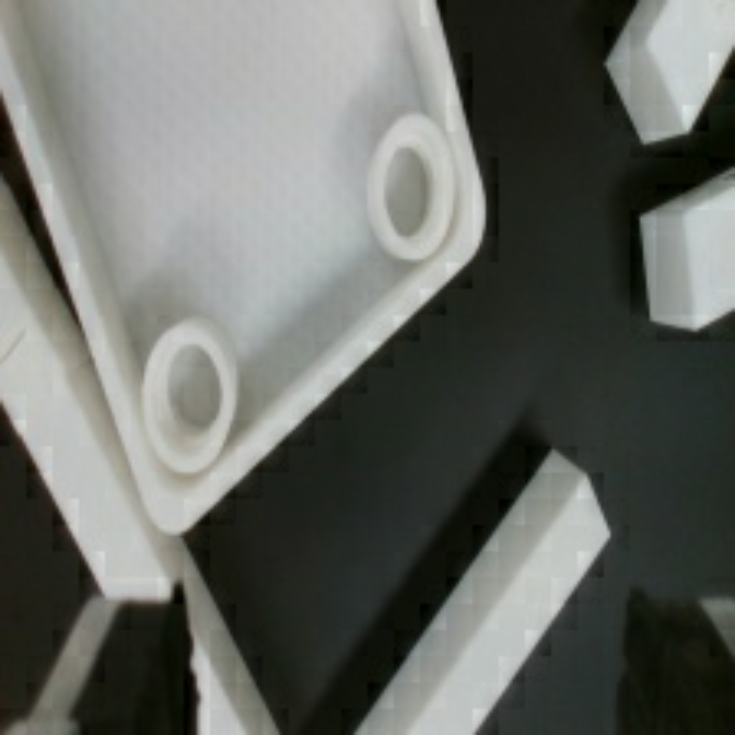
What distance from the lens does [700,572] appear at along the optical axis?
0.276 m

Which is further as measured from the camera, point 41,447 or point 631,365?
point 631,365

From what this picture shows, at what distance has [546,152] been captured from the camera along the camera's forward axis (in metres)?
0.246

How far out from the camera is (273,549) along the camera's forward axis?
0.236 metres

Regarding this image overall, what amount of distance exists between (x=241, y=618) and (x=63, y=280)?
0.362 ft

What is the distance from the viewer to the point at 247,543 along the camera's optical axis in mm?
234

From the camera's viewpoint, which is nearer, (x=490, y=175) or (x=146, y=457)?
(x=146, y=457)

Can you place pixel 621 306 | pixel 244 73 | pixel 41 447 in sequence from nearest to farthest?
pixel 41 447, pixel 244 73, pixel 621 306

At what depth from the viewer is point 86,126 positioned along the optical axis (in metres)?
0.211

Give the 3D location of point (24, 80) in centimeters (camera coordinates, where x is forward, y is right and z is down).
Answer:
(18.9, -12.7, -5.8)

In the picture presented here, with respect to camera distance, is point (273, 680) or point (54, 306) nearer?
point (54, 306)

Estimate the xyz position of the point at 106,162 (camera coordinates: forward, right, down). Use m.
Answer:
(0.213, -0.109, -0.046)

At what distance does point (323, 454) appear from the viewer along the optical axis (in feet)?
0.778

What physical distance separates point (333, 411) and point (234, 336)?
4.7 centimetres

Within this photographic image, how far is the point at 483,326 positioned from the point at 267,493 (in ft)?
0.361

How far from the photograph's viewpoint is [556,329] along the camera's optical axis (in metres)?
0.253

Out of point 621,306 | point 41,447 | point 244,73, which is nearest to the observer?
point 41,447

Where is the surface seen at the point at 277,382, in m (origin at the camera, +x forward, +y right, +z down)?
(0.230, -0.042, 0.005)

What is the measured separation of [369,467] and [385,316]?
52 mm

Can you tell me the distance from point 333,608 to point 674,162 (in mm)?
207

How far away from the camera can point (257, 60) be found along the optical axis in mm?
219

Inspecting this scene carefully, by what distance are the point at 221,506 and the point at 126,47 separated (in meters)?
0.115

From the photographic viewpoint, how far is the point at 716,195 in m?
0.230
